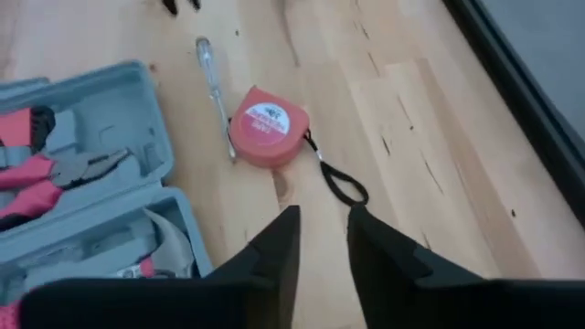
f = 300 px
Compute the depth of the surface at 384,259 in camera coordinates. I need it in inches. Approximately 3 in
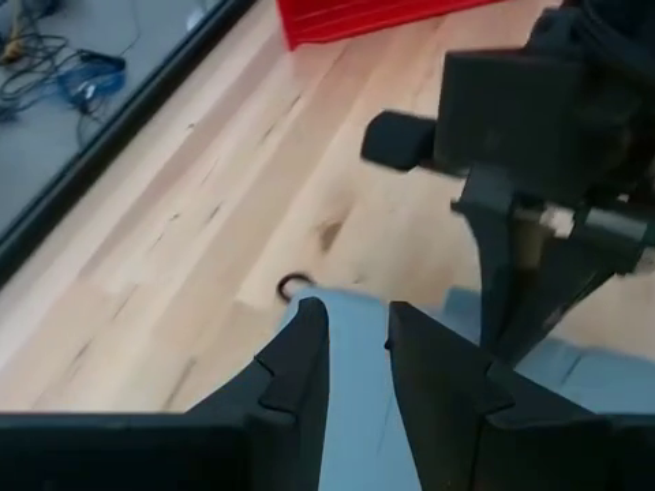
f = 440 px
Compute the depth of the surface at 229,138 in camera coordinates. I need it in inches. Approximately 15 in
